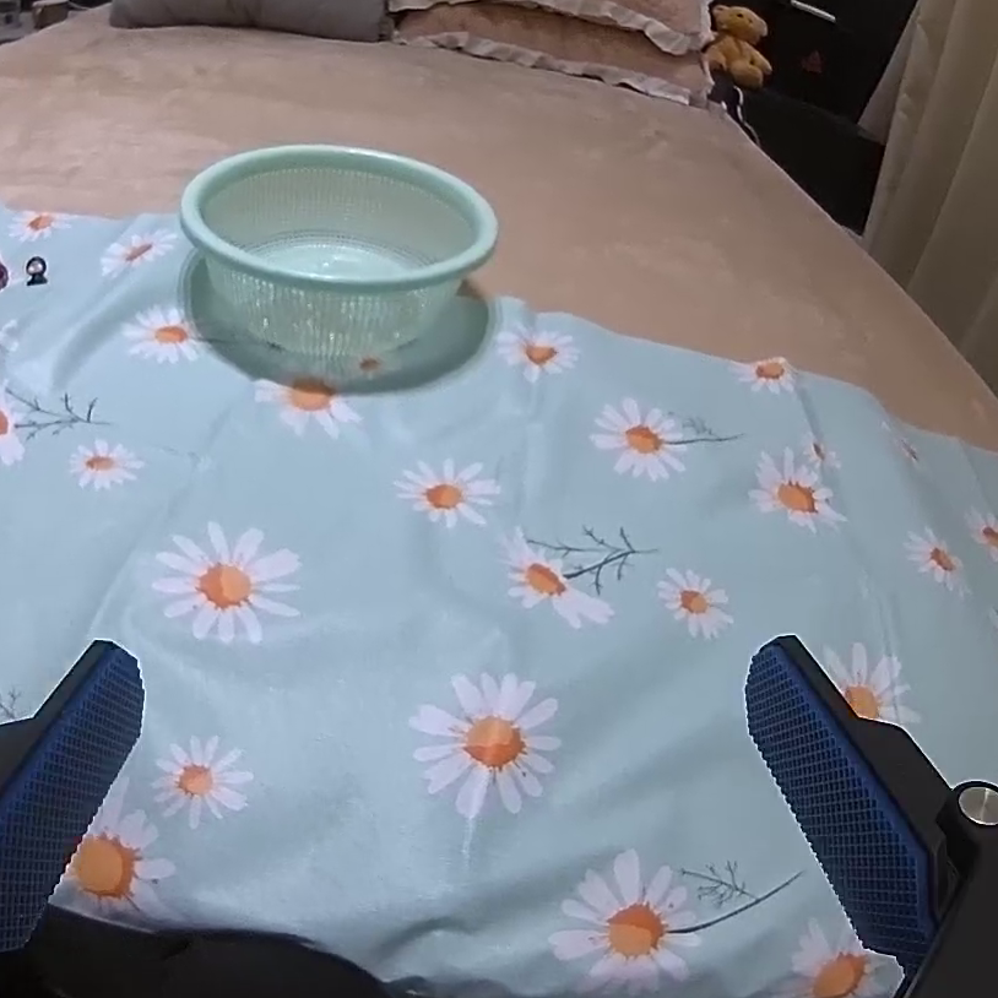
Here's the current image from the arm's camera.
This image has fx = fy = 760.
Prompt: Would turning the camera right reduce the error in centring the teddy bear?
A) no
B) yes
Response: B)

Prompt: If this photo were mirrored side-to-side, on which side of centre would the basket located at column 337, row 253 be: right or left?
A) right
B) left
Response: A)

